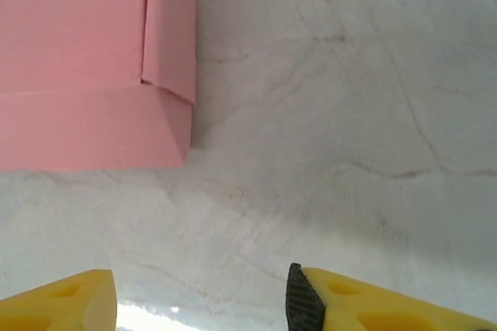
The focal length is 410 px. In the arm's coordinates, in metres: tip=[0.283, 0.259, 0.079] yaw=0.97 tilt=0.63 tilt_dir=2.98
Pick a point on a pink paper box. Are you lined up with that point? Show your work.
Pink paper box: at (31, 5)
Where the gripper would land if lowered straight down: (254, 243)
Error right in the picture ~ -0.068 m
Error up in the picture ~ 0.085 m
Picture right, in the arm's axes = (cos(yaw), sin(yaw)) = (cos(0.97), sin(0.97)) = (0.565, 0.825)
Picture up, in the arm's axes = (-sin(yaw), cos(yaw)) = (-0.825, 0.565)
Move = error right * picture right + error up * picture up = -0.068 * (0.565, 0.825) + 0.085 * (-0.825, 0.565) = (-0.109, -0.008) m
Target = tip + move = (0.283, 0.259) + (-0.109, -0.008) = (0.174, 0.251) m
Length of the move = sqrt((-0.109)**2 + (-0.008)**2) = 0.109 m
Lined up (within 0.02 m)? 0.109 >= 0.02, so no
